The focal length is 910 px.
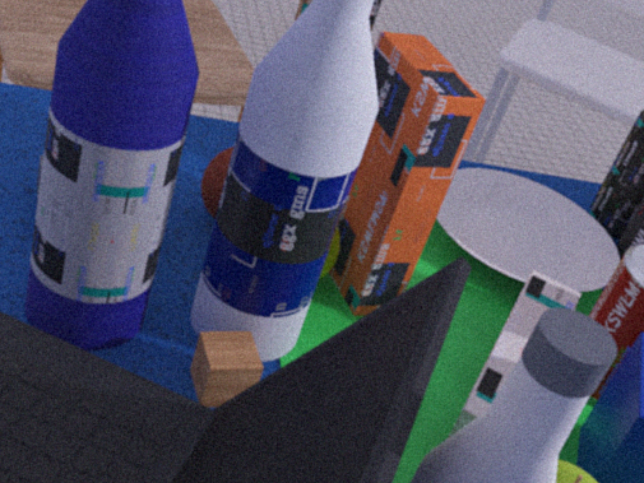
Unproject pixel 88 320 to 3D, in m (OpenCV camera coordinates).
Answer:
(-0.142, 0.048, 0.563)

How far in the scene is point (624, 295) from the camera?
63.1 centimetres

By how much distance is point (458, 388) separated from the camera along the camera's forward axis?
25.31 inches

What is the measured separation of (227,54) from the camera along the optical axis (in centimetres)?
170.8

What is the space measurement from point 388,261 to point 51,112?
10.19 inches

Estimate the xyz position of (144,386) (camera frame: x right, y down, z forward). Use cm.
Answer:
(-10.6, 8.7, 55.0)

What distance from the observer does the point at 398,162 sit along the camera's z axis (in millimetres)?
616

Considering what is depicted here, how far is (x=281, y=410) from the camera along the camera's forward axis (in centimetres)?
45.2

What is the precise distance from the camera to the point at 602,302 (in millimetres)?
656

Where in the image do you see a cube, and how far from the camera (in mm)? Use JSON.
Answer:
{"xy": [225, 366], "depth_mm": 552}

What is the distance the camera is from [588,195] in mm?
951

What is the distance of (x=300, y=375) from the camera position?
477 millimetres
